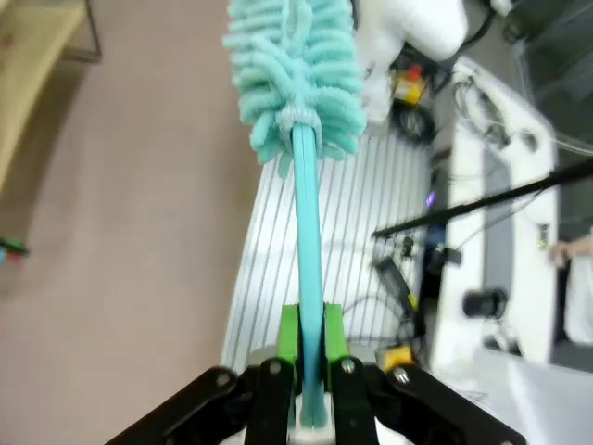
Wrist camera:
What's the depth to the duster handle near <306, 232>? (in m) 0.132 m
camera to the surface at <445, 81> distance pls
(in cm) 93.2 cm
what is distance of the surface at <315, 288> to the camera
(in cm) 13.1 cm
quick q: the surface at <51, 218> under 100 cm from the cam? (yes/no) yes
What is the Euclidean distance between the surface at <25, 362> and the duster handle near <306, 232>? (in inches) 24.5 in
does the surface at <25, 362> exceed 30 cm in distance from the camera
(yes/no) yes
